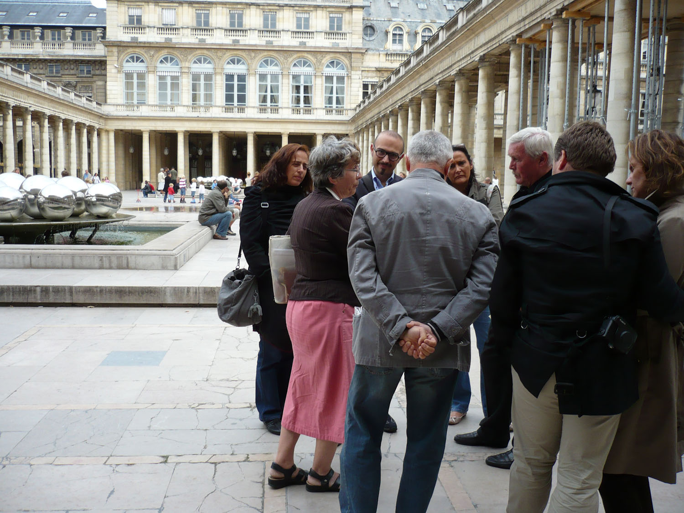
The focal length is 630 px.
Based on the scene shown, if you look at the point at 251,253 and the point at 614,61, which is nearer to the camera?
the point at 251,253

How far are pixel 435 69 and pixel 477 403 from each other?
25.8 metres

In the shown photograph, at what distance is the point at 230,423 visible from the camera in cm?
441

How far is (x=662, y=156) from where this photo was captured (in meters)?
2.74

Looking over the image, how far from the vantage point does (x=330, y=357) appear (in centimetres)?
329

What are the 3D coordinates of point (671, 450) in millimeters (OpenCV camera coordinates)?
(1400, 826, 2691)

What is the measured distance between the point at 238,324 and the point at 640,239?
2492 millimetres

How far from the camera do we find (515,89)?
2038 centimetres

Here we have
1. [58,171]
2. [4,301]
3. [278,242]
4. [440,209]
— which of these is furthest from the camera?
[58,171]

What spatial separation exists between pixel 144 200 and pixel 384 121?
1651 cm

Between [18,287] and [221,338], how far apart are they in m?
3.02

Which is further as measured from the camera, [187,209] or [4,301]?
[187,209]

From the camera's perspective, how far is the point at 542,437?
2.67 metres

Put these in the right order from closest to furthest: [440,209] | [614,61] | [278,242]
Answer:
[440,209], [278,242], [614,61]

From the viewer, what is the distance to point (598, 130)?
2713 millimetres

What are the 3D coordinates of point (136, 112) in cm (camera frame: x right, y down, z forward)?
(-1725, -1212, 5325)

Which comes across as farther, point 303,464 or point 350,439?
point 303,464

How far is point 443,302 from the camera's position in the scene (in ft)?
8.99

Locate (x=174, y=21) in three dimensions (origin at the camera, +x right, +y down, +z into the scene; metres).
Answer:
(-14.12, -19.86, 53.56)

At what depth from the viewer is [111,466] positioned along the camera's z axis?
3.65 m

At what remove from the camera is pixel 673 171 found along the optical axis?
274 cm

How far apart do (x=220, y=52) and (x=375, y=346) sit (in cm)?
5490

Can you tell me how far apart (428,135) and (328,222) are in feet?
2.29
